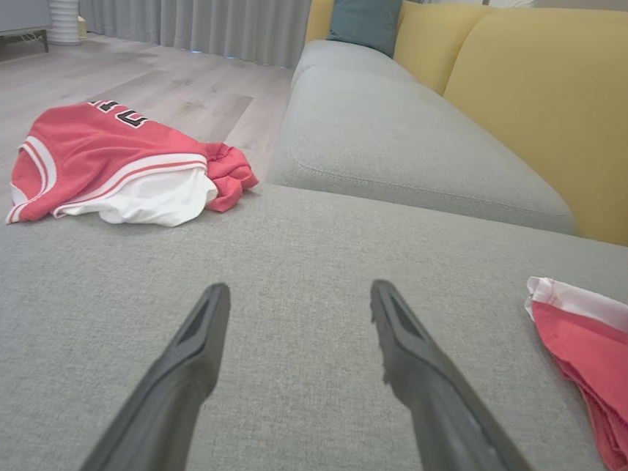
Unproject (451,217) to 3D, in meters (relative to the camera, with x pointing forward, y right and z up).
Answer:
(0.443, 0.166, 0.021)

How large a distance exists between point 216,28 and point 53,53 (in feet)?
4.700

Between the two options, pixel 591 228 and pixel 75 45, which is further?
pixel 75 45

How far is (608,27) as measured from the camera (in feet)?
2.522

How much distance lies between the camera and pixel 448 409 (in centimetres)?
6.5

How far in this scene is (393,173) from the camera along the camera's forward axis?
61.6 cm

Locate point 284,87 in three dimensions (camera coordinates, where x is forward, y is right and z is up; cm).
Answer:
(272.8, -22.0, 109.8)

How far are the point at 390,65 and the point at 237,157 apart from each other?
67.28 inches

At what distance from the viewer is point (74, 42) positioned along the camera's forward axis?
2.706 m

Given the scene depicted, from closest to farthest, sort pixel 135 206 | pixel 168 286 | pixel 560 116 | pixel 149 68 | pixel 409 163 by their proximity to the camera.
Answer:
pixel 168 286 < pixel 135 206 < pixel 409 163 < pixel 560 116 < pixel 149 68

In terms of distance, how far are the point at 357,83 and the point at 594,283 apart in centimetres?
93.7

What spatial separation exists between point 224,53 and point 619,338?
149.13 inches

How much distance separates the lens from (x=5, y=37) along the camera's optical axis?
7.976 feet

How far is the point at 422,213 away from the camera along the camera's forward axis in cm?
43.7

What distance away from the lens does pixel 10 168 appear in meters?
1.062

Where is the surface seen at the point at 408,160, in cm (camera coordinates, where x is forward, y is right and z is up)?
(65.1, 16.6, 13.3)

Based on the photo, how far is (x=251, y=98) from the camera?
2.257m

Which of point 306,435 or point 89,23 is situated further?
point 89,23

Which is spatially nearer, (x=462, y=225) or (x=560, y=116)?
(x=462, y=225)

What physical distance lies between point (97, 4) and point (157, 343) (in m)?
4.132

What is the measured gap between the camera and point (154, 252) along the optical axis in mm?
278

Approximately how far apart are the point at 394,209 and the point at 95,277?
323 millimetres

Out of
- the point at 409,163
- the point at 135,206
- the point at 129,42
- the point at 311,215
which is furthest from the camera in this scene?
the point at 129,42
